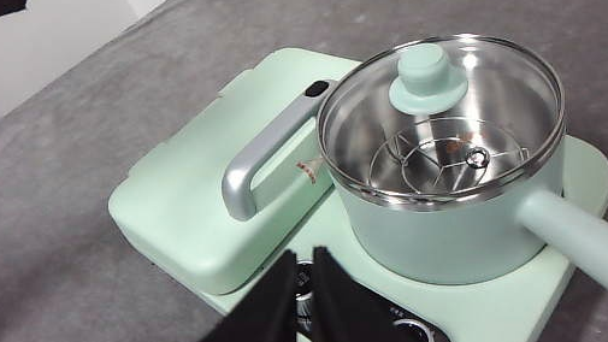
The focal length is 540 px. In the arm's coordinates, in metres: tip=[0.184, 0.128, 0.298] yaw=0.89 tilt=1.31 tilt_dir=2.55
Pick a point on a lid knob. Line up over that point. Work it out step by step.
Lid knob: at (430, 84)
Going straight down, the gripper lands: below the image
Offset right in the image: about 0.050 m
Offset up in the image: about 0.199 m
Image right, in the arm's axes = (cos(yaw), sin(yaw)) = (cos(0.89), sin(0.89)) = (0.629, 0.777)
Image up, in the arm's axes = (-sin(yaw), cos(yaw)) = (-0.777, 0.629)
Move = offset right * image right + offset up * image up = 0.050 * (0.629, 0.777) + 0.199 * (-0.777, 0.629) = (-0.123, 0.164) m
New position = tip + move = (0.184, 0.128) + (-0.123, 0.164) = (0.061, 0.292) m
Length of the move = sqrt((-0.123)^2 + 0.164^2) = 0.205 m
Lined up before the move (within 0.02 m)? 0.205 >= 0.02, so no
